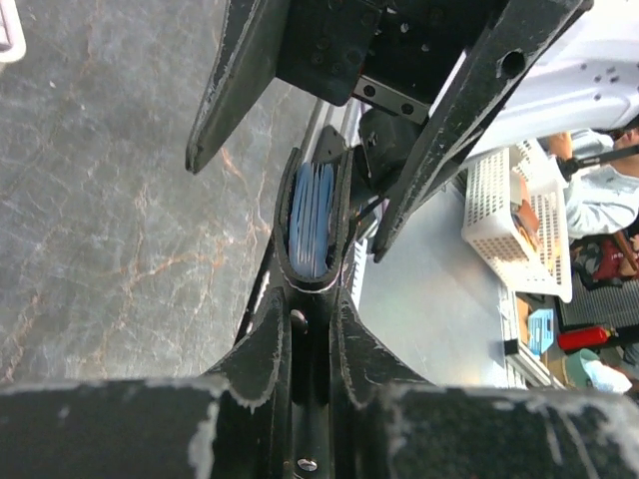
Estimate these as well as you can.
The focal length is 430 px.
- Say which is more distant from the camera: the spot at (x=159, y=324) or the spot at (x=319, y=30).
= spot at (x=159, y=324)
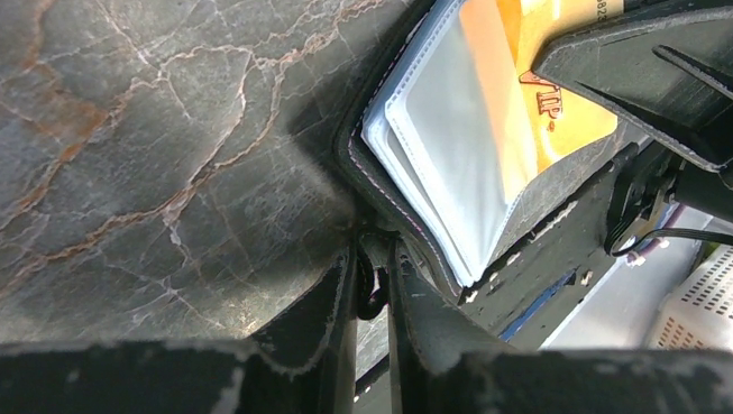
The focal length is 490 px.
- Say which is more distant from the camera: the spot at (x=366, y=16) or the spot at (x=623, y=199).
= spot at (x=623, y=199)
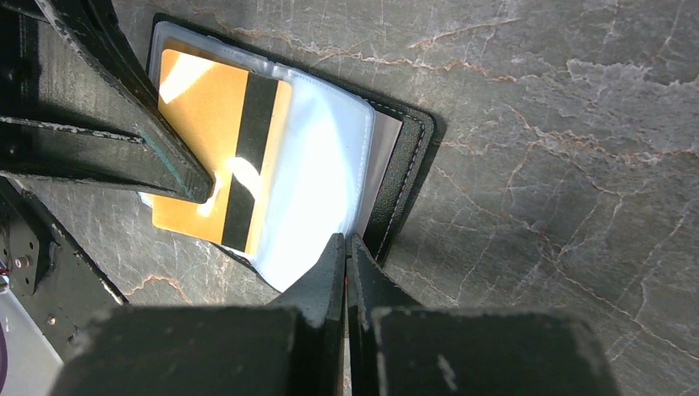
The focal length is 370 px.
- Say which is more distant from the camera: the spot at (x=493, y=210) or the spot at (x=628, y=115).
= spot at (x=493, y=210)
